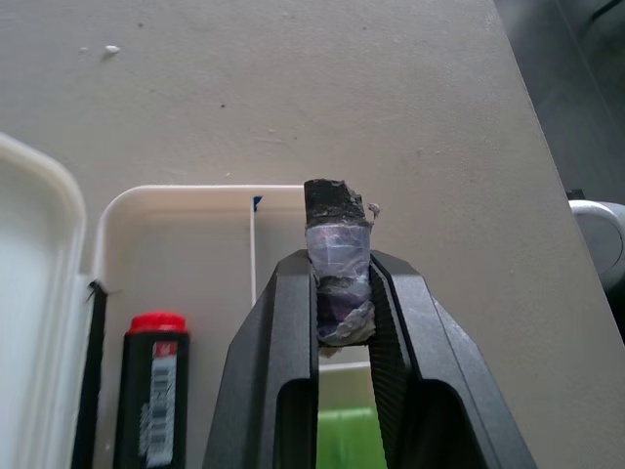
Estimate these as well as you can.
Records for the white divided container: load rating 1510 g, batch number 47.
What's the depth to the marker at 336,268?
0.087 m from the camera.
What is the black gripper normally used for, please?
It is used for grasping and holding objects.
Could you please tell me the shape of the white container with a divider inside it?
Rectangular with rounded corners
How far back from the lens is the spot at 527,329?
Approximately 0.162 m.
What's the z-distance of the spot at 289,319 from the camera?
About 0.069 m.
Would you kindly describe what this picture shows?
A black gripper holds a small, worn, dark-ended object wrapped in translucent material above a white divided container on a grey surface, with a red-capped black item and something bright green below.
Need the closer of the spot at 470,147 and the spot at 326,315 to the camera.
The spot at 326,315 is closer to the camera.
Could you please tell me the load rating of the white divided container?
1510 g
